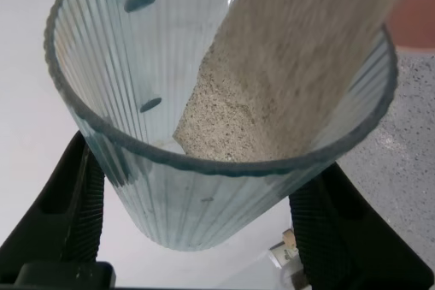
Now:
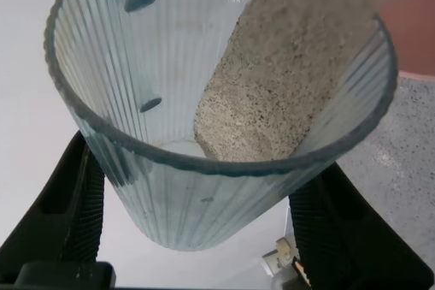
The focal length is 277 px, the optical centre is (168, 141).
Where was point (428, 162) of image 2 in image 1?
[434, 143]
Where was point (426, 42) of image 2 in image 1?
[428, 14]
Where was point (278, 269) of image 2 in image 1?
[286, 260]
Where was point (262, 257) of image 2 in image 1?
[269, 249]
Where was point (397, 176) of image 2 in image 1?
[402, 159]
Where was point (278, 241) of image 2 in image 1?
[284, 233]
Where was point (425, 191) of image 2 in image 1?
[431, 172]
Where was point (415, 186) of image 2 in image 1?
[421, 168]
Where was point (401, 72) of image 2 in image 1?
[402, 47]
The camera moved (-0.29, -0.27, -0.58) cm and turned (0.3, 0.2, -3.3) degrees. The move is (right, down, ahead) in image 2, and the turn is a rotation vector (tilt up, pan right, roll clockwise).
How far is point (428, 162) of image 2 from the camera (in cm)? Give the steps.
Match in image 1: (434, 143)
Lens distortion: small
Corrected for the turn = (434, 143) rotated by (-0.3, -0.2, 3.3) degrees = (432, 160)
Shift in x = 432 - 428 = 4 px, too small to triangulate
Depth ≈ 24.2 cm
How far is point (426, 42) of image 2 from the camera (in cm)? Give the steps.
Match in image 1: (428, 14)
Lens distortion: small
Corrected for the turn = (428, 14) rotated by (-0.3, -0.2, 3.3) degrees = (432, 31)
Shift in y = 31 - 42 = -11 px
Pixels from centre = 31 - 141 = -110 px
Depth = (focal length * move down - pixels from centre * move ahead) / shift = (277 * (-0.27) - (-110) * (-0.58)) / (-11) = (-74.79 - 63.8) / (-11) = -138.59 / (-11) = 12.6 cm
